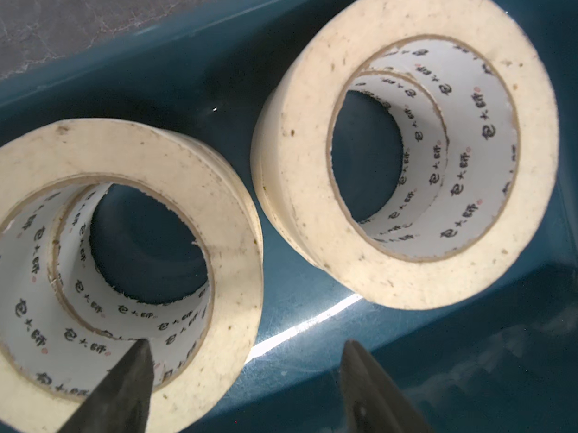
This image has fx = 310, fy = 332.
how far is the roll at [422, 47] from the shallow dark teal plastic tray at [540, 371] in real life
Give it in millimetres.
204 millimetres.

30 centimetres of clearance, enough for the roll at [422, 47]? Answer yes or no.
Yes.

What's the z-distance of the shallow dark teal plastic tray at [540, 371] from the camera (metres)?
0.189 metres.

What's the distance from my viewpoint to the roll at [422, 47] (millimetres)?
122 millimetres.

